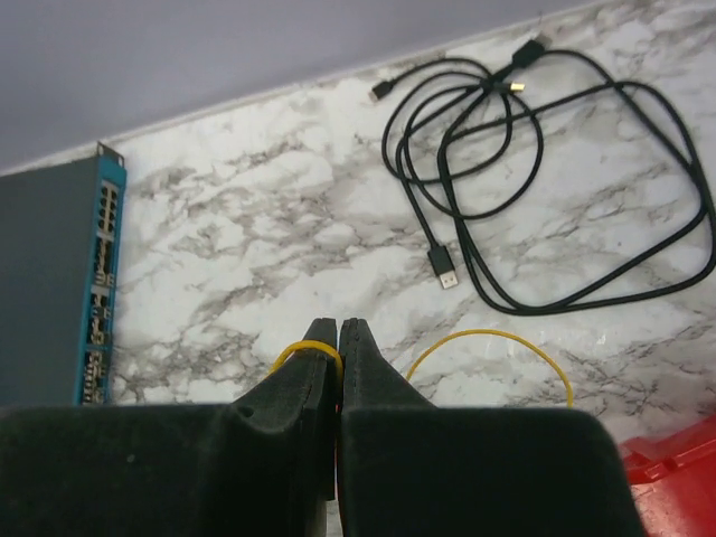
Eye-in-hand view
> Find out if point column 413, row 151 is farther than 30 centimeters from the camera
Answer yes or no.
yes
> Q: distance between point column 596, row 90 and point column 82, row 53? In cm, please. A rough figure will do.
Looks like 52 centimeters.
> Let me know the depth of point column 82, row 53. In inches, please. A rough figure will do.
I'd say 18 inches.
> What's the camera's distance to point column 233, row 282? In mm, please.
Looks like 495 millimeters.
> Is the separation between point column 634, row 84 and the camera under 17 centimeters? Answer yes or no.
no
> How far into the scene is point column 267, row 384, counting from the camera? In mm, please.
88 millimeters or so.
